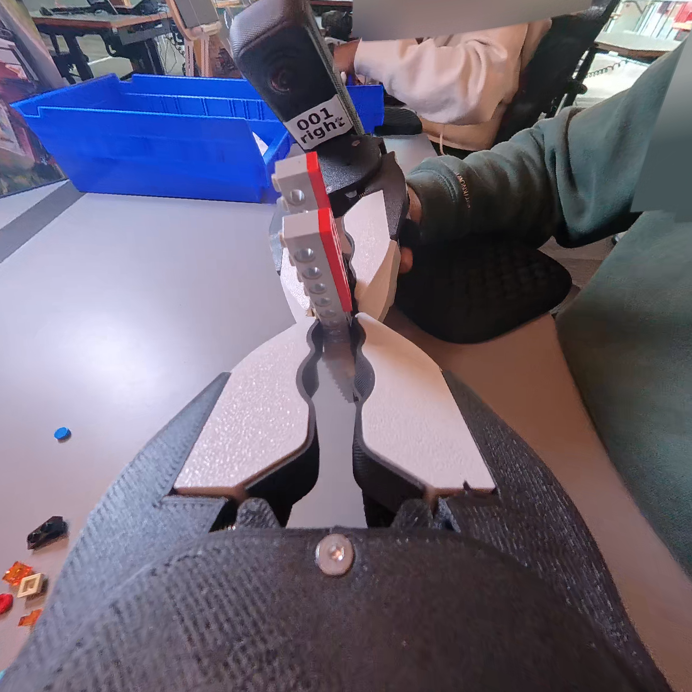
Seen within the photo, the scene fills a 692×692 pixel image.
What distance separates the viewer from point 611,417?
8.31 inches

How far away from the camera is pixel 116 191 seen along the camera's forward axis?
16.74 inches

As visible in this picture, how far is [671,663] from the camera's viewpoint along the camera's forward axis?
0.15m

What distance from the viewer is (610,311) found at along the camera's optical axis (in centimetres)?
22.8

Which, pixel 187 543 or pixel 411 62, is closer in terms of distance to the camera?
pixel 187 543

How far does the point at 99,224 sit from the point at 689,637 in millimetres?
597

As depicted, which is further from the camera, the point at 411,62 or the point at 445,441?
the point at 411,62

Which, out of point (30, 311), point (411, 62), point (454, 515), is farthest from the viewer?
point (411, 62)

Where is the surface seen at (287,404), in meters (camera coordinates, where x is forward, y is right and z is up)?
(0.083, -0.016, -0.015)

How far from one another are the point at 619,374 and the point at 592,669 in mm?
226

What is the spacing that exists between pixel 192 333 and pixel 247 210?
22.8cm

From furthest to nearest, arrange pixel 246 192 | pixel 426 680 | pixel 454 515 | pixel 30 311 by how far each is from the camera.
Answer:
1. pixel 246 192
2. pixel 30 311
3. pixel 454 515
4. pixel 426 680

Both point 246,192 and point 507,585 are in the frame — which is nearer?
point 507,585

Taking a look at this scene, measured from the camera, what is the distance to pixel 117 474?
0.19 meters

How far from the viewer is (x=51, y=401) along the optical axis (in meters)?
0.22

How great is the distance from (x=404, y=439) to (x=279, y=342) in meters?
0.06

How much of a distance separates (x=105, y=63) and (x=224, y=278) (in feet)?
15.57

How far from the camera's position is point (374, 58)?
727mm

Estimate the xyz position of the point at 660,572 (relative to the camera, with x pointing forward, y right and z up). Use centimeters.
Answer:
(17.3, 16.7, -12.1)

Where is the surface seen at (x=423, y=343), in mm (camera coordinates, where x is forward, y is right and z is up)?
(273, 67, 3)

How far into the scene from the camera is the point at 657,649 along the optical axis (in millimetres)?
153

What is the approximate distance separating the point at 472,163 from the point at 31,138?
571 millimetres

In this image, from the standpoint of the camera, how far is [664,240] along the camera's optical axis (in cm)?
20.8
